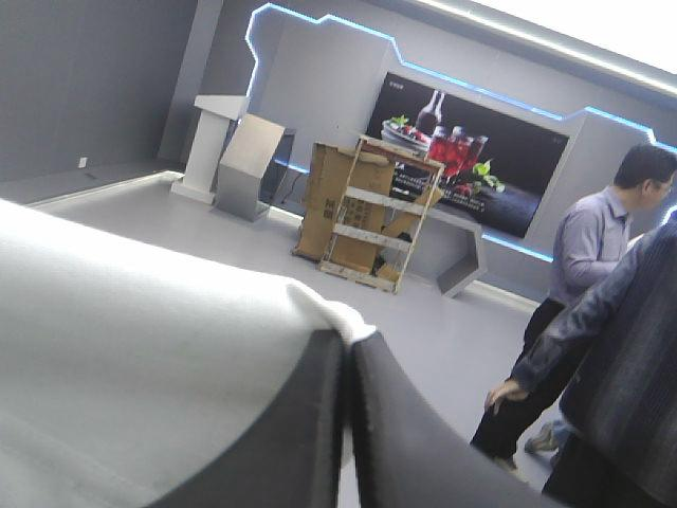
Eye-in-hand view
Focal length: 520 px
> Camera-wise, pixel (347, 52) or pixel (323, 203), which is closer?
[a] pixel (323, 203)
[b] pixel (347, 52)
a
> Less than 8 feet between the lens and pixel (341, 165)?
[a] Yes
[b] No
b
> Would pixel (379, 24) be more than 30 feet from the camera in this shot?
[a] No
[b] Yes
a
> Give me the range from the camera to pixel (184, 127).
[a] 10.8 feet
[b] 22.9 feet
b
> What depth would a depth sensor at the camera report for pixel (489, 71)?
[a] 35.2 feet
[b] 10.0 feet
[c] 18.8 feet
c
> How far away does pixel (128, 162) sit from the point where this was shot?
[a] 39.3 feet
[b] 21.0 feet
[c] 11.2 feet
b
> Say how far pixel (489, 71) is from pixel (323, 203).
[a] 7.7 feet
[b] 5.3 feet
a
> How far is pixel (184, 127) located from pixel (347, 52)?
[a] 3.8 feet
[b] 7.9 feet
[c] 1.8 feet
b
